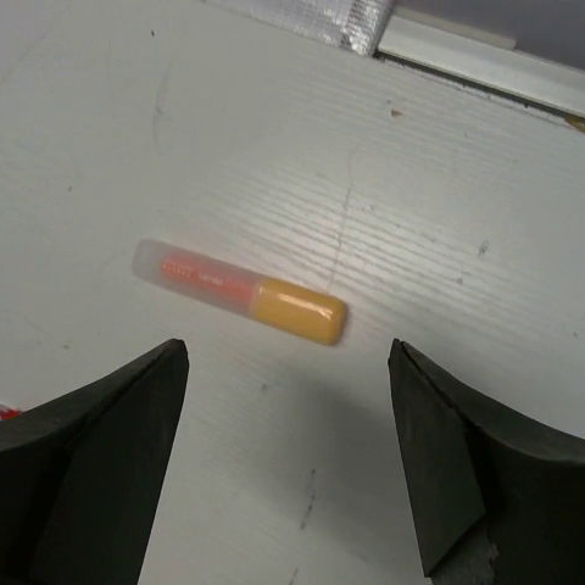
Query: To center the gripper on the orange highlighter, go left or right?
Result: Left.
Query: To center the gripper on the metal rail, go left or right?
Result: Right.
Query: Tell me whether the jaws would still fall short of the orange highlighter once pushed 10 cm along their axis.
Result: No.
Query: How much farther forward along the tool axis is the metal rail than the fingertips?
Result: 15.0 cm.
